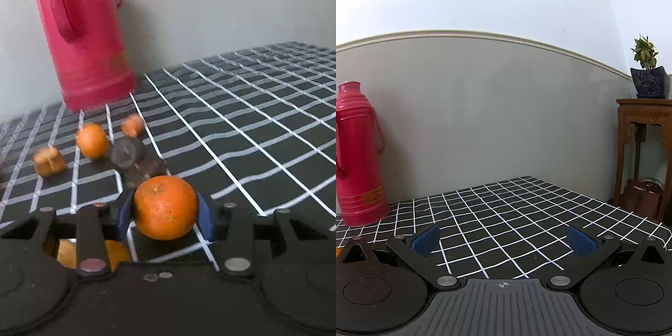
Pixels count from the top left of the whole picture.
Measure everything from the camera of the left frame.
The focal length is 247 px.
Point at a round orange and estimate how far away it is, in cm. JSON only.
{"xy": [164, 207], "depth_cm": 12.1}
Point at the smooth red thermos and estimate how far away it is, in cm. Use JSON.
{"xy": [80, 25], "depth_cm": 34.9}
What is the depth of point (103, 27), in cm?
37.6
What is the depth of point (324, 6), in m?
0.613
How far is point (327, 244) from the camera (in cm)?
6.1
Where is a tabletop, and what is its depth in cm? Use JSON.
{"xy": [287, 124], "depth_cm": 25.5}
